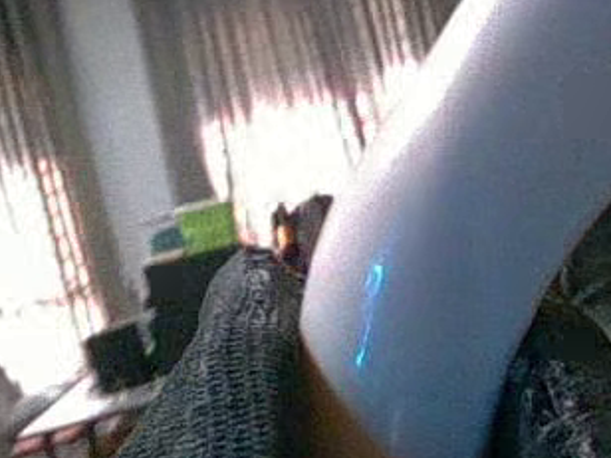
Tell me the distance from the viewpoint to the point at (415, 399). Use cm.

7.1 centimetres

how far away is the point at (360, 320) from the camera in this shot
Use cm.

7.3 centimetres

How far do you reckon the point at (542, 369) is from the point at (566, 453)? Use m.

0.009 metres

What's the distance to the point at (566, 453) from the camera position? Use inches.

2.4 inches

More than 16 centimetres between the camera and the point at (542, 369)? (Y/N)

N

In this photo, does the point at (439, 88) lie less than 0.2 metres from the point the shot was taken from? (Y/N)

Y

